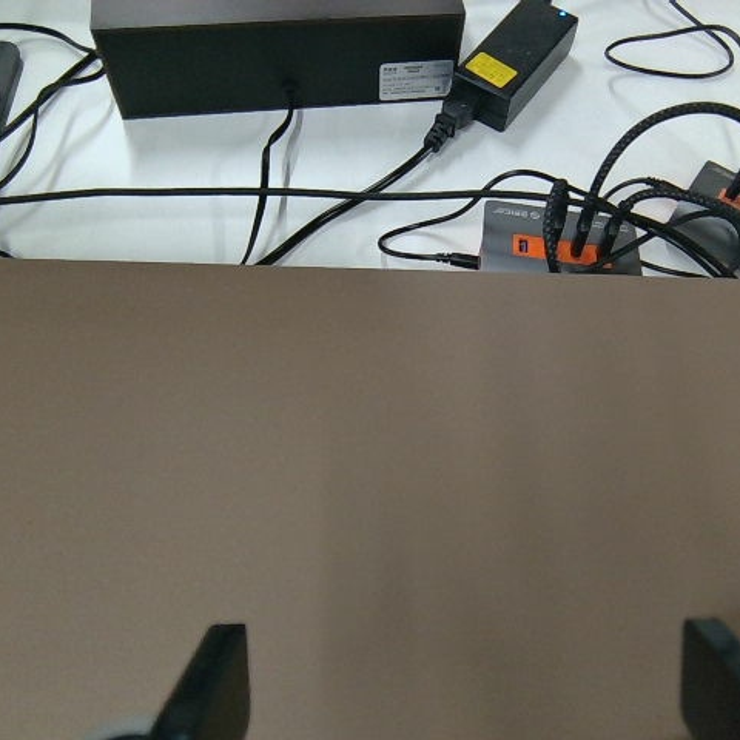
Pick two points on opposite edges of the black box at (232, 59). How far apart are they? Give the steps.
Actual size ≈ 22.0 cm
Edges: (104, 59), (455, 59)
Apparent size = 455 - 104 = 351 px
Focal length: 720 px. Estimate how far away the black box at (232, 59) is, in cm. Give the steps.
Depth = focal length × actual size / apparent size = 720 × 22.0 / 351 = 45.1 cm
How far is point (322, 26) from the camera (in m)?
0.44
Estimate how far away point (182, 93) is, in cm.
46.3
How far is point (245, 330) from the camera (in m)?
0.33
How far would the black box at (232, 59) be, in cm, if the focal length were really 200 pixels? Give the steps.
Depth = focal length × actual size / apparent size = 200 × 22.0 / 351 = 12.5 cm
